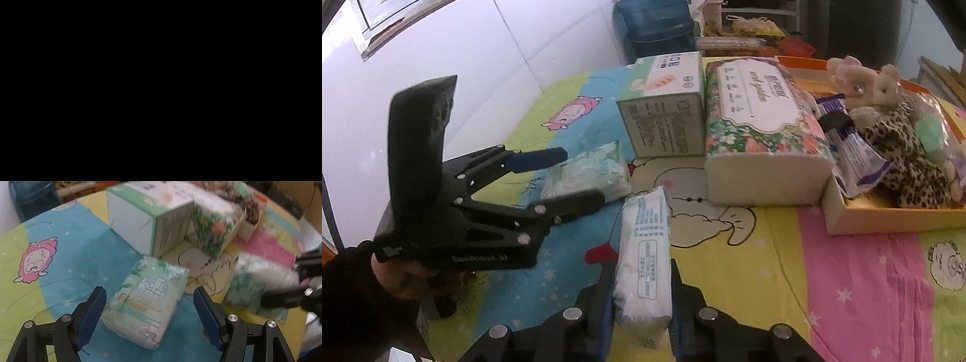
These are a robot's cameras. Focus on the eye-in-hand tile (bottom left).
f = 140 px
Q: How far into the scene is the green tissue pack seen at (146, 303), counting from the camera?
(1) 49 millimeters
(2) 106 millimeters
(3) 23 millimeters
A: 2
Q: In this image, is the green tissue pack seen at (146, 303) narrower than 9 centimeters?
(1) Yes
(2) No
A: 1
